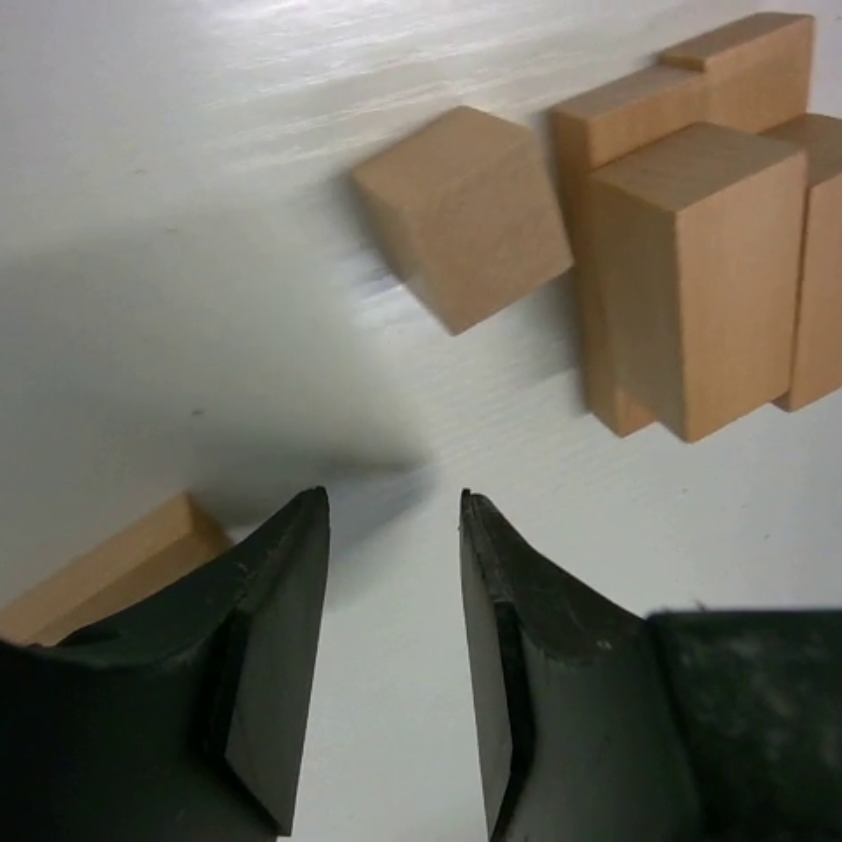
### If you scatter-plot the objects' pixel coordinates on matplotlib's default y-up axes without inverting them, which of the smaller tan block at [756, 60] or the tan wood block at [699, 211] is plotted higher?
the tan wood block

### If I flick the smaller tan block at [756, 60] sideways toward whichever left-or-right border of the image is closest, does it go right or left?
right

